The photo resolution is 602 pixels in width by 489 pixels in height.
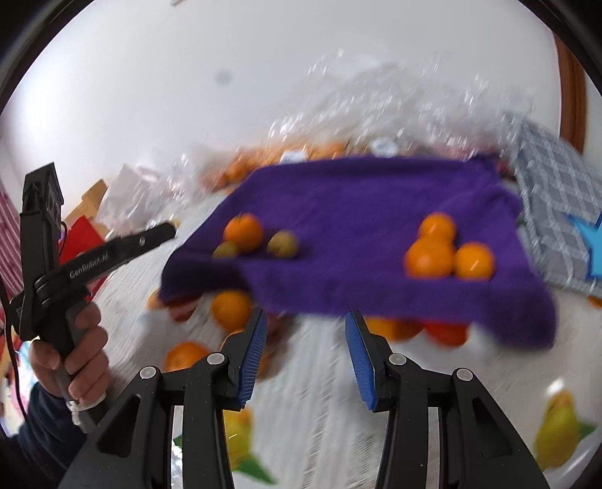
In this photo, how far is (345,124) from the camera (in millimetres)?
360

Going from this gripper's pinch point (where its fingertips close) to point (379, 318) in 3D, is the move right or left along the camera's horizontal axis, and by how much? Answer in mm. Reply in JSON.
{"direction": "right", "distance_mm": 53}

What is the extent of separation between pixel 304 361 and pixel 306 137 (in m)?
0.374

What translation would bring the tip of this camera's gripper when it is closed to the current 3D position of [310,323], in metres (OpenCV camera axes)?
(0.004, 0.017, 0.045)

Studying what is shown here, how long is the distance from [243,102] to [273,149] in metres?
0.149

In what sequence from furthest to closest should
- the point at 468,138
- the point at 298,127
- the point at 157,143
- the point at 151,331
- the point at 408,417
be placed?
the point at 157,143 → the point at 298,127 → the point at 468,138 → the point at 151,331 → the point at 408,417

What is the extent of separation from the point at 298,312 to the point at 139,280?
0.259 meters

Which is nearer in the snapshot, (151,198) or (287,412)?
(287,412)

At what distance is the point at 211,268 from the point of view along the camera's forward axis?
0.206 metres

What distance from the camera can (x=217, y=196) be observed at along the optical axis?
15.68 inches

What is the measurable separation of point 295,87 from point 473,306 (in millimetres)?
455

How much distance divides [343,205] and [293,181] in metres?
0.100

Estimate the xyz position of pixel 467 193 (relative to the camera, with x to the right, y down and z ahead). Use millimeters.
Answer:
(172, -66, 195)

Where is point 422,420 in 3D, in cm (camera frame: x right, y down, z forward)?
(3.3, 4.6, 4.6)

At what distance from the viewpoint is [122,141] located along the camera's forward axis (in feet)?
1.708

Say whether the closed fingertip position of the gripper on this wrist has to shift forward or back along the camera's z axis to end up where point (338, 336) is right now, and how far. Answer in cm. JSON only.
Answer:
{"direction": "forward", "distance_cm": 3.1}

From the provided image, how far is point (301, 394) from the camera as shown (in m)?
0.134

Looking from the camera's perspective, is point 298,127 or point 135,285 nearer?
point 135,285

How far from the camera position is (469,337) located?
0.128m

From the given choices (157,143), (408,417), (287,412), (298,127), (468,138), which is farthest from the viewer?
(157,143)

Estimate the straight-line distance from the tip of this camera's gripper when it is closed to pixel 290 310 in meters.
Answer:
0.046

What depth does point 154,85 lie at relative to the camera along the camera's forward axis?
1.267 feet

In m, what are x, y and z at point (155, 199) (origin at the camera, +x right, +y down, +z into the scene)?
(-0.281, -0.105, 0.362)

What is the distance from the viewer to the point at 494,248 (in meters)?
0.146

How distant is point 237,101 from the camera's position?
0.412 m

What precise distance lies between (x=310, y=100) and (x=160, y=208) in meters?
0.346

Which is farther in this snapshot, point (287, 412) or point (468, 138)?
point (468, 138)
